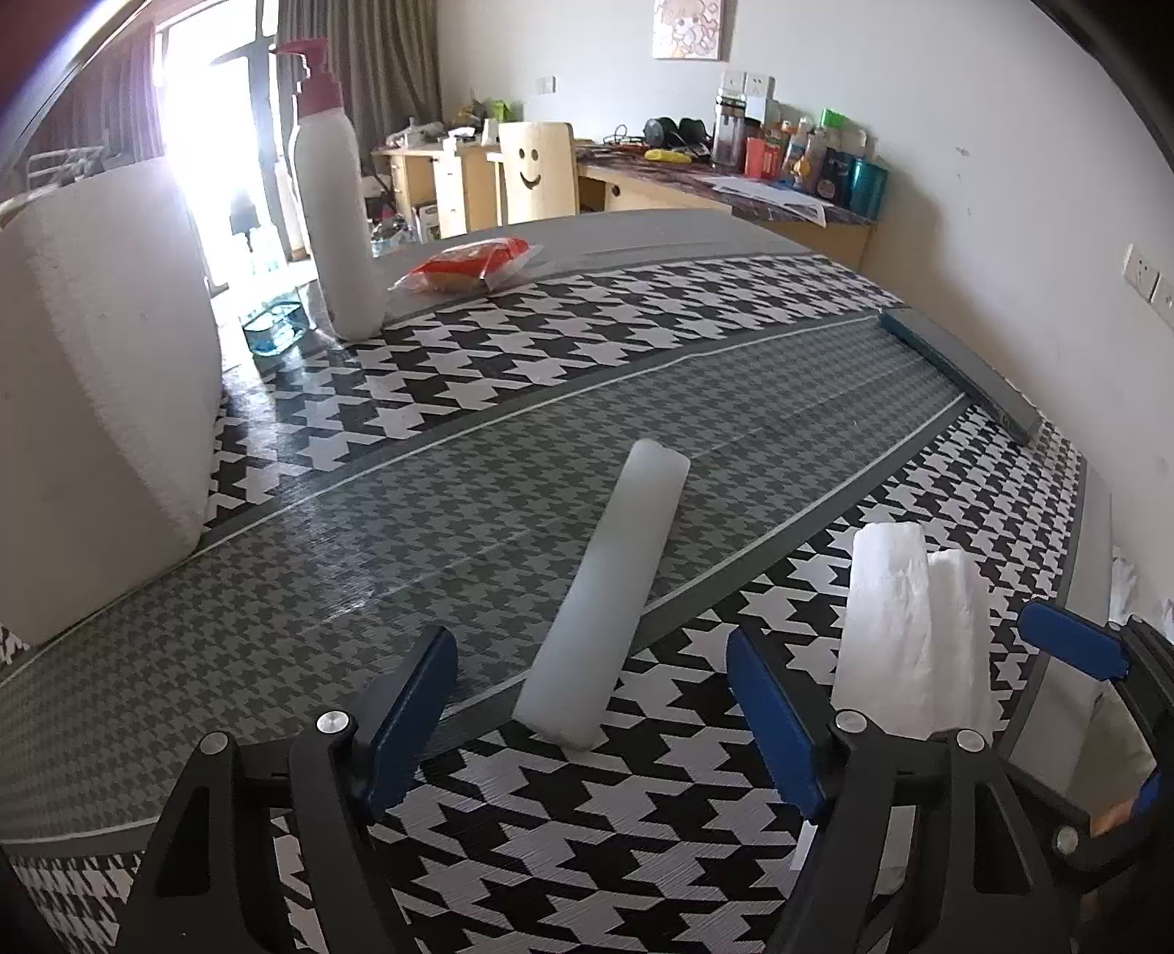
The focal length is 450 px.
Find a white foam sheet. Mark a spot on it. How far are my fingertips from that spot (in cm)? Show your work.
Where the fingertips would meet: pixel (589, 629), depth ~ 13.1 cm
White foam sheet: pixel (572, 677), depth ~ 11.1 cm
Ahead = object depth - fingertip depth = 11.1 - 13.1 = -2.0 cm
Right of the fingertips ~ -0.4 cm
Down from the fingertips ~ 0.8 cm
Distance = sqrt(ahead**2 + right**2 + down**2) = sqrt((-2.0)**2 + (-0.4)**2 + 0.8**2) = 2.2 cm
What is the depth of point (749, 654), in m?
0.099
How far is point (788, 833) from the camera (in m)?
0.090
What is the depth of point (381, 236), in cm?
184.4
